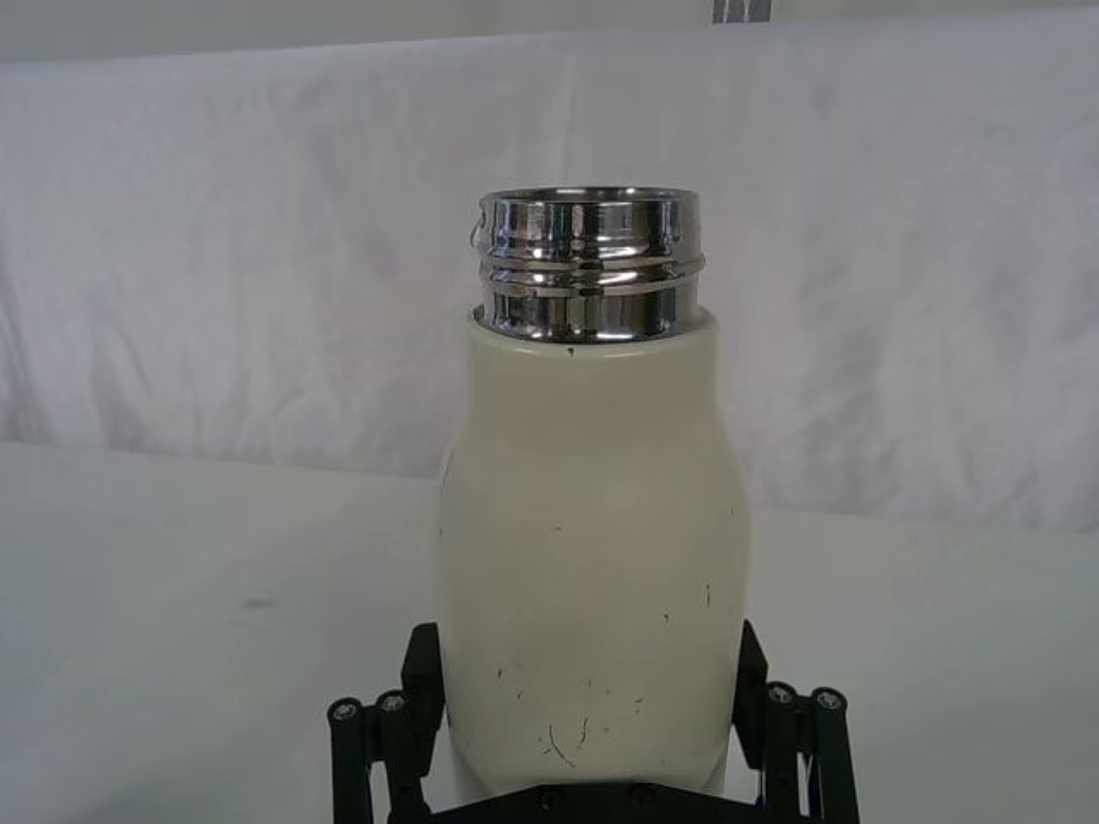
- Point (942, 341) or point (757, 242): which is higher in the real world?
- point (757, 242)
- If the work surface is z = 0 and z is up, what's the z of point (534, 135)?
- around 24.1 centimeters
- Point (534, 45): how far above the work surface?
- around 29.7 centimeters
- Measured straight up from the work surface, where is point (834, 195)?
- around 20.0 centimeters
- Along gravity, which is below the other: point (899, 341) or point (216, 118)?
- point (899, 341)
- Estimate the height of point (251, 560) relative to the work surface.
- around 0.0 centimeters
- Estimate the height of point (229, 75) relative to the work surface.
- around 29.1 centimeters
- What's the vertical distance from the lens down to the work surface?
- around 23.3 centimeters
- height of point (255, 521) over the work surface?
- around 0.0 centimeters
